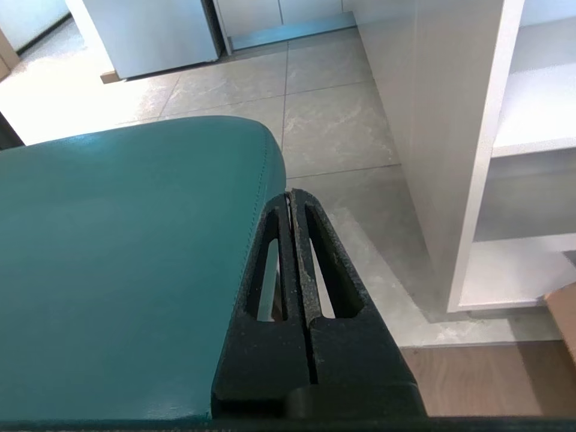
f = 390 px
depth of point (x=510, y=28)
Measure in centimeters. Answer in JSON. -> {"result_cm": 42.5}
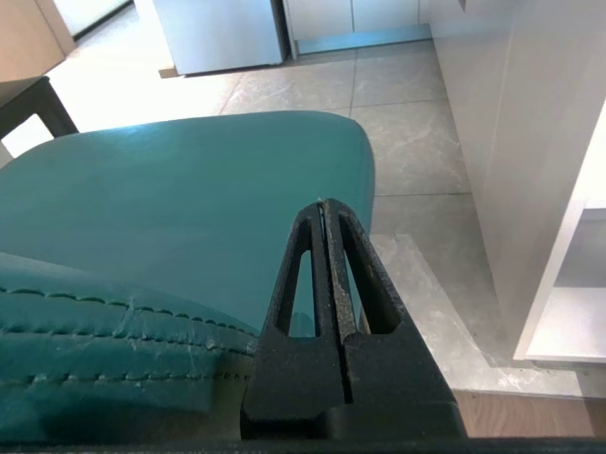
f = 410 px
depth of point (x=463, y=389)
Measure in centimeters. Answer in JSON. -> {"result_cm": 78.7}
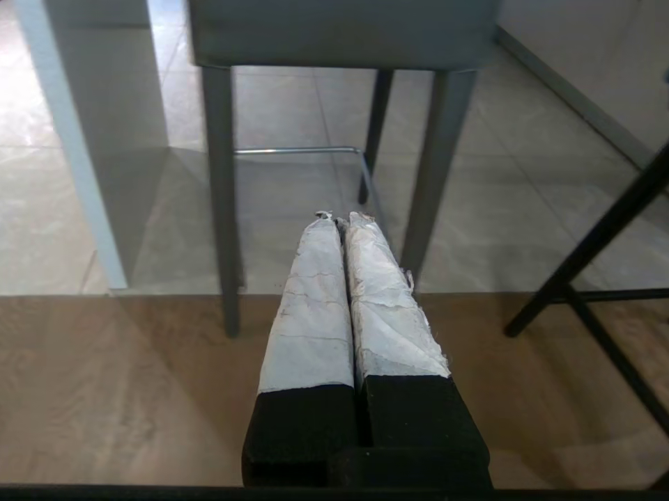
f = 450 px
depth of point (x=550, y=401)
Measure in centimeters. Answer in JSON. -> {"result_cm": 89.0}
